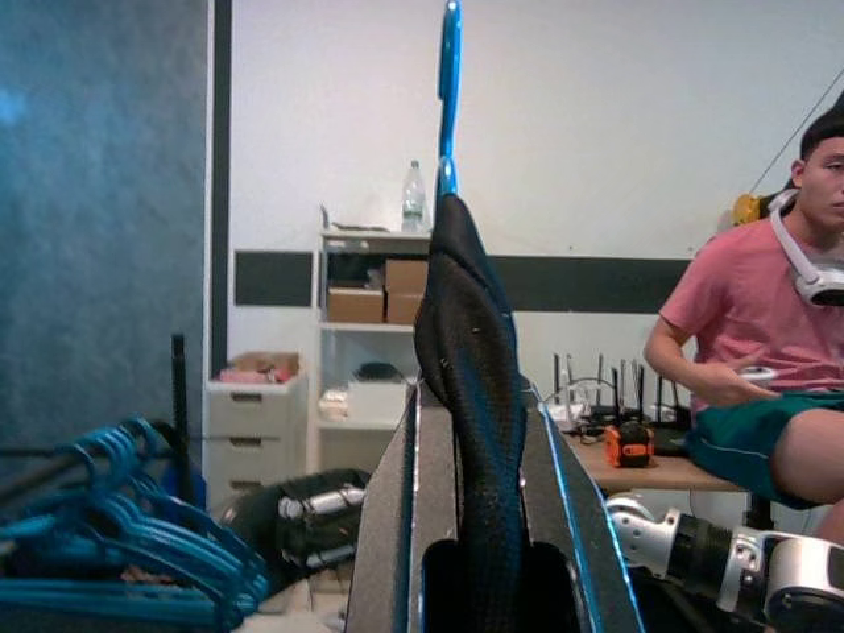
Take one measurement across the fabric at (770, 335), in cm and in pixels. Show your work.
Real size ≈ 36.3 cm
Endpoints: (699, 252), (816, 388)
Apparent size = √((816 − 699)² + (388 − 252)²) = 179 px
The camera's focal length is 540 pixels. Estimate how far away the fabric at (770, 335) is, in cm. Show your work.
Distance from the camera = focal length × real size ÷ apparent size = 540 × 36.3 ÷ 179 = 109.5 cm
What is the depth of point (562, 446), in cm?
7.8
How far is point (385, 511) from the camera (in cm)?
7.0
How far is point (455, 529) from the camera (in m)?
0.066
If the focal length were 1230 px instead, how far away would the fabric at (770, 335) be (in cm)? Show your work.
Distance from the camera = focal length × real size ÷ apparent size = 1230 × 36.3 ÷ 179 = 249.4 cm
